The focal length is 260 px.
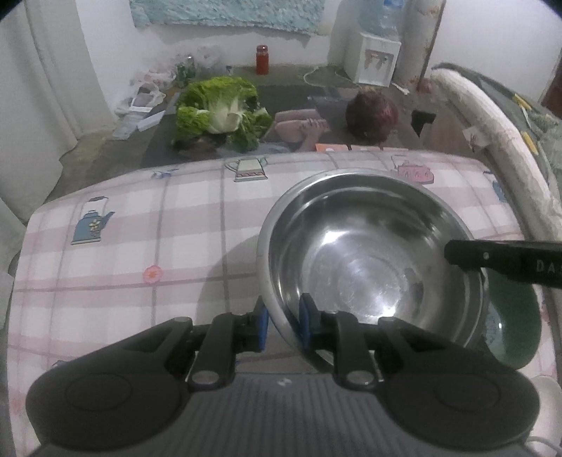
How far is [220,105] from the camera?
38.1 cm

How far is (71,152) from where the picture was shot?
41.52 inches

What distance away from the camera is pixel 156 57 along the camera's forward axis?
130.4cm

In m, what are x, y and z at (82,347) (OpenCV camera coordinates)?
(-0.204, 0.110, 0.192)

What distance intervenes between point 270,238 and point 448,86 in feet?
2.031

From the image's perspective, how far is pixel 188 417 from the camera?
45mm

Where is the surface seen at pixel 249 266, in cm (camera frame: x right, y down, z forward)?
(-3.2, 2.5, 25.0)

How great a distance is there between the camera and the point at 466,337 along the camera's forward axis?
13.4cm

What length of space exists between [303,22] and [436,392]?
1.840m

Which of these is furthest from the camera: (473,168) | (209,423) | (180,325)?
(473,168)

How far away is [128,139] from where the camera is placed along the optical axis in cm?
108.8

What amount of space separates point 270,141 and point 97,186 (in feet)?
0.957

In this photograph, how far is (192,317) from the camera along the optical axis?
22.0 cm

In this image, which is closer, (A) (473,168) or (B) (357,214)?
(B) (357,214)

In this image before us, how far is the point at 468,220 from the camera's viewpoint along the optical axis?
29.3 cm

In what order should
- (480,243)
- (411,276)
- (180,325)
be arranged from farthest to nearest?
(411,276) > (480,243) > (180,325)

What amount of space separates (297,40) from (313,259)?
1.777 m

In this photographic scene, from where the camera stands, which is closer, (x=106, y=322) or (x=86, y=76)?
(x=106, y=322)

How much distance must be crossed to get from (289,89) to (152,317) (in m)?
0.544

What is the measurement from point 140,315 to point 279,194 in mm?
198

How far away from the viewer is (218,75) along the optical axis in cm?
129.9

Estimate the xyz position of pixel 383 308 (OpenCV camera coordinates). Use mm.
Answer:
(74, 51, 179)
